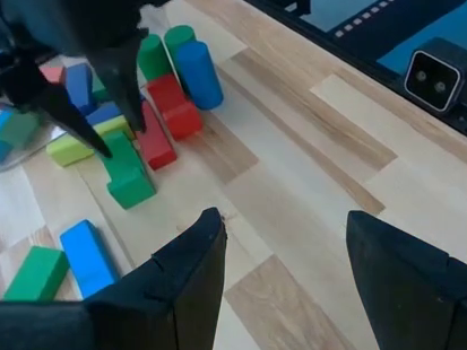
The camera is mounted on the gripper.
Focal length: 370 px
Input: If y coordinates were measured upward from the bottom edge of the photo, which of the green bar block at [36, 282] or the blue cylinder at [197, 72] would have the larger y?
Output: The blue cylinder
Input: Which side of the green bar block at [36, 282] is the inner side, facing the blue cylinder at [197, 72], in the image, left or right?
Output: Right
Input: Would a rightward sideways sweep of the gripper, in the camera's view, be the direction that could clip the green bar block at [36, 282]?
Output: No
